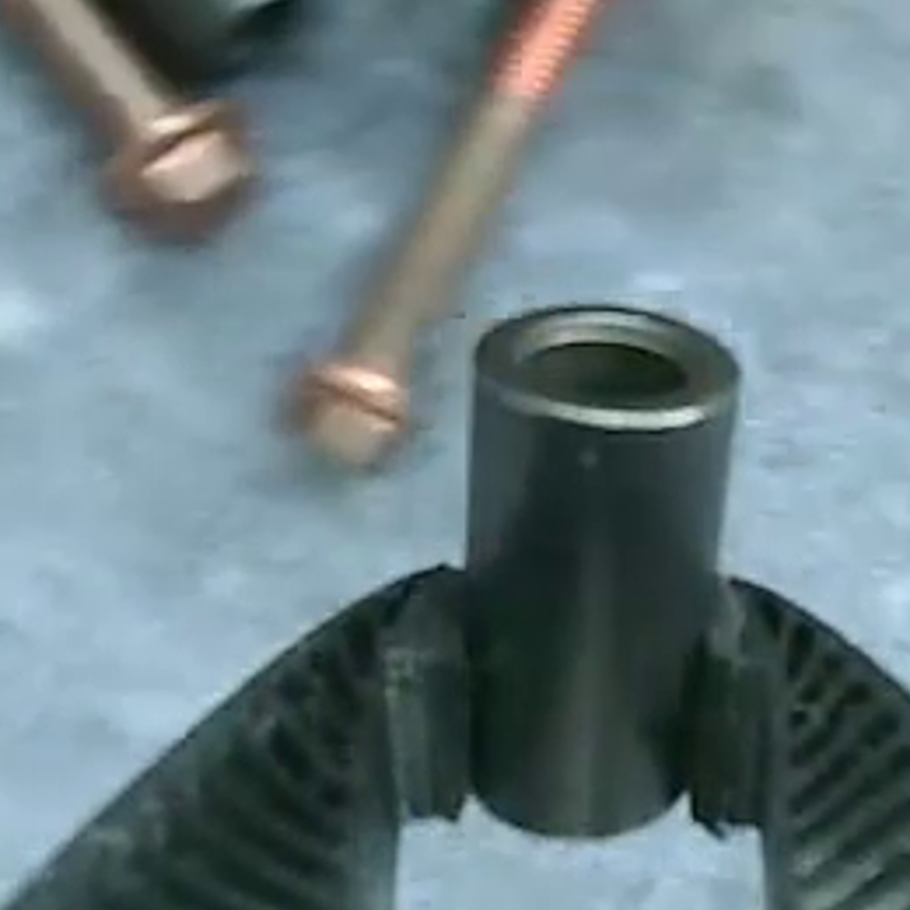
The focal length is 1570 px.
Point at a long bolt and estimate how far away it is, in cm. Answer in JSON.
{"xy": [180, 169], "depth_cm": 18.5}
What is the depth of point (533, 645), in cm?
11.1
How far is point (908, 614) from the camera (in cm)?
19.9
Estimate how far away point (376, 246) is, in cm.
20.0
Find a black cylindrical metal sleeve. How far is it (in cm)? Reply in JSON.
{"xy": [582, 729], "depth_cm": 11.3}
